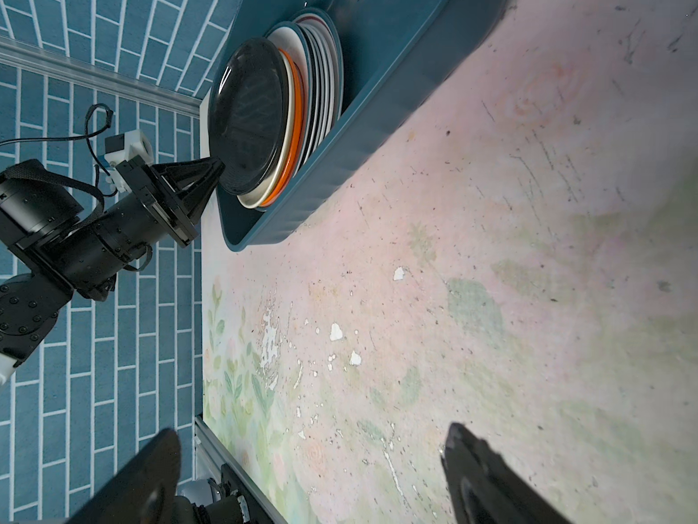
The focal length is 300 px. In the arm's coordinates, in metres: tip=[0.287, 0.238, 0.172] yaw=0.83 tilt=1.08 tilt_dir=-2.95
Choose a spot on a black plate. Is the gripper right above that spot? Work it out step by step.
Black plate: at (247, 119)
Spot straight below the gripper: (520, 369)
Error right in the picture ≈ -0.216 m
Error up in the picture ≈ 0.223 m
Picture right, in the arm's axes = (cos(yaw), sin(yaw)) = (cos(0.83), sin(0.83)) = (0.675, 0.738)
Picture up, in the arm's axes = (-sin(yaw), cos(yaw)) = (-0.738, 0.675)
Move = error right × picture right + error up × picture up = -0.216 × (0.675, 0.738) + 0.223 × (-0.738, 0.675) = (-0.310, -0.009) m
New position = tip + move = (0.287, 0.238) + (-0.310, -0.009) = (-0.023, 0.229) m
Length of the move = √((-0.310)² + (-0.009)²) = 0.310 m
Lined up (within 0.02 m)? 0.310 ≥ 0.02, so no
